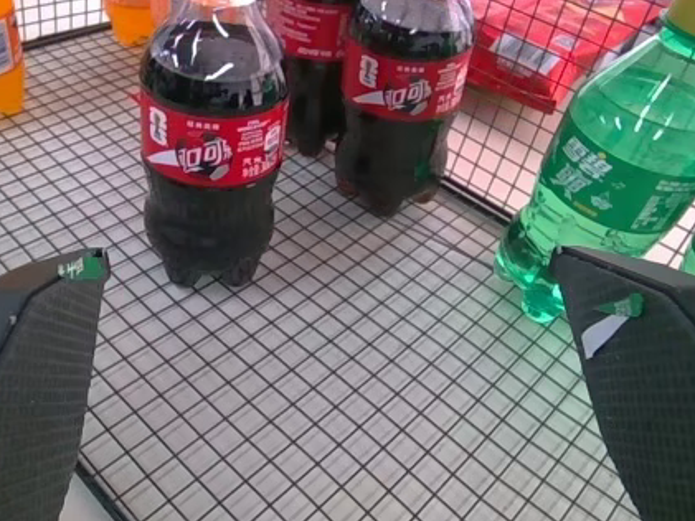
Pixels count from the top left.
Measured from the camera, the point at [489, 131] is 460 millimeters away.
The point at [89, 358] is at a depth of 90 millimeters.
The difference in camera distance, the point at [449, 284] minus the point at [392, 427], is 70 millimeters.
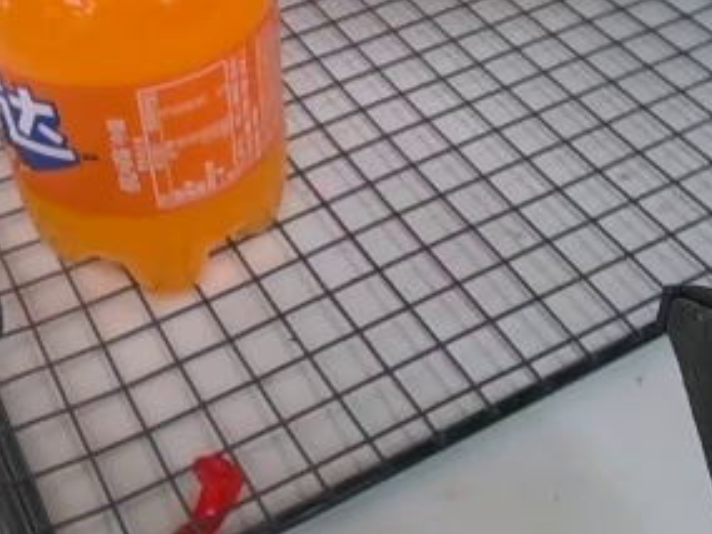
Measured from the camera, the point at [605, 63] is 274 millimeters away.
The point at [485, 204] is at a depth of 243 millimeters.
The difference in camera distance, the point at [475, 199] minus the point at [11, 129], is 50 millimeters.
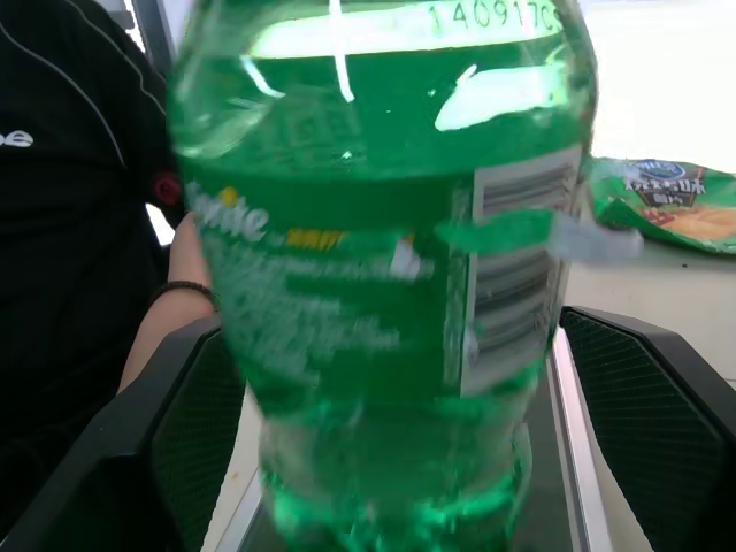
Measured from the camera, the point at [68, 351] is 414 millimeters away.
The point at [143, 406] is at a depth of 61 millimeters.
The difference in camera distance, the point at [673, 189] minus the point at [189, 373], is 345 millimeters.
